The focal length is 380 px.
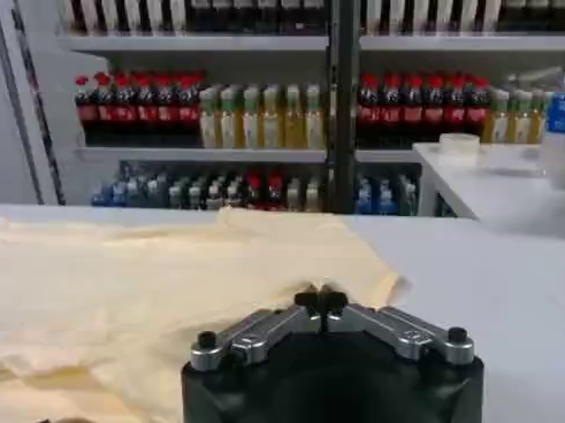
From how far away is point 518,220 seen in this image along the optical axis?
554 mm

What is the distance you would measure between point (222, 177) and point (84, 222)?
37.16 inches

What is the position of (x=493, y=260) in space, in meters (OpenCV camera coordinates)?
(0.252, 0.058, 0.436)

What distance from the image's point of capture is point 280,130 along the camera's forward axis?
4.271 feet

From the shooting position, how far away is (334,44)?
1.09 m

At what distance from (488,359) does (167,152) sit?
1.21m

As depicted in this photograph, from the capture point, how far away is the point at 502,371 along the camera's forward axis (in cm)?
27.6

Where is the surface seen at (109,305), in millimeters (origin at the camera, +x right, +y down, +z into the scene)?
(-165, 90, 376)

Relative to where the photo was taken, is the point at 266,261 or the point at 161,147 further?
the point at 161,147

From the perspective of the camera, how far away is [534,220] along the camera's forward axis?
0.55 metres

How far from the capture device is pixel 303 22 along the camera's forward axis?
1.23m

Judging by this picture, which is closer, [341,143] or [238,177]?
[341,143]

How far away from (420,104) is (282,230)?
0.92 metres

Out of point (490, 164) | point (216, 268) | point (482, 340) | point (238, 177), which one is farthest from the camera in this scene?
point (238, 177)

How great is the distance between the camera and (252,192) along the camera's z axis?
136.6 cm

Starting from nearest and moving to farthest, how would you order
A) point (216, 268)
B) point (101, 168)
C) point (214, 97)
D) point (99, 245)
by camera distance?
point (216, 268), point (99, 245), point (214, 97), point (101, 168)

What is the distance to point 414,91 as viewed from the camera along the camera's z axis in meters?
1.22

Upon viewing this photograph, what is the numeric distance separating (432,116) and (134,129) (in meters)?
1.02

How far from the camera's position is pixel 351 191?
4.066 ft

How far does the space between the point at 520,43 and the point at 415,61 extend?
1.206ft

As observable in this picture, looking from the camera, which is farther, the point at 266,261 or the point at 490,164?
the point at 490,164

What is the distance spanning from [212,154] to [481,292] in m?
1.07

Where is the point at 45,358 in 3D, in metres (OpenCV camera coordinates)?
(-0.185, 0.115, 0.308)
